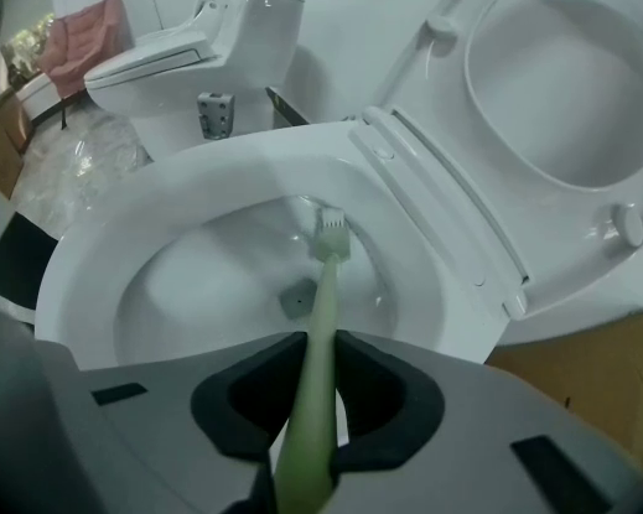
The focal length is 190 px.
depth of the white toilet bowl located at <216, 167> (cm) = 16.5
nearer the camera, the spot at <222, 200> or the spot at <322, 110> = spot at <222, 200>
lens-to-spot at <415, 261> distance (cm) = 20.6
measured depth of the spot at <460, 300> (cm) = 16.8
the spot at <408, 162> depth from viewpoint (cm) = 20.7
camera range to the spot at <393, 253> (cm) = 23.5
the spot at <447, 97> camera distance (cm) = 15.6
